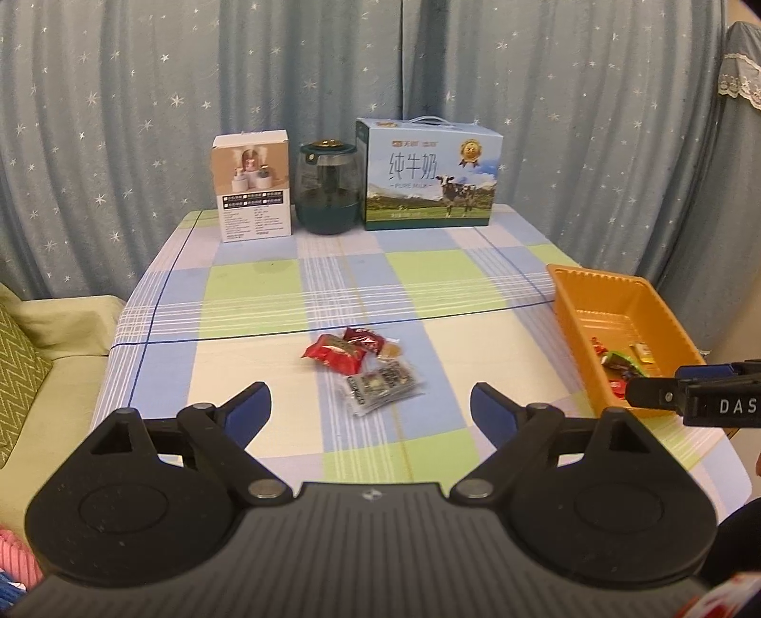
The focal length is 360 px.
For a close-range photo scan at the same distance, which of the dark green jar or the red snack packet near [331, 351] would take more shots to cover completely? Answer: the dark green jar
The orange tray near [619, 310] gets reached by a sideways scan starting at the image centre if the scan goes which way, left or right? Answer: right
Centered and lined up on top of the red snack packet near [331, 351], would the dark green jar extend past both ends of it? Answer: yes
